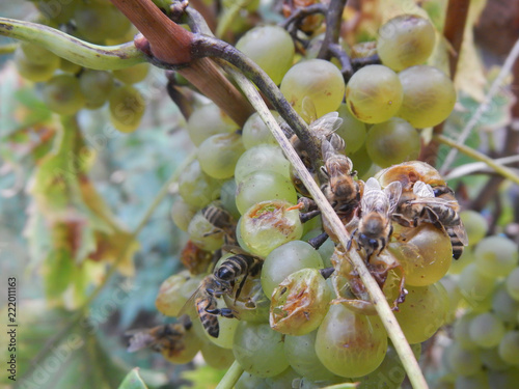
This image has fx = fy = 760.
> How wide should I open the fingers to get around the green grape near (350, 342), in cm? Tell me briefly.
Around 1.4 cm across.
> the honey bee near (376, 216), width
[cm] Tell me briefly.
I'd estimate 0.6 cm.
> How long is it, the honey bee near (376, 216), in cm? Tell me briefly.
It's 1.4 cm long.
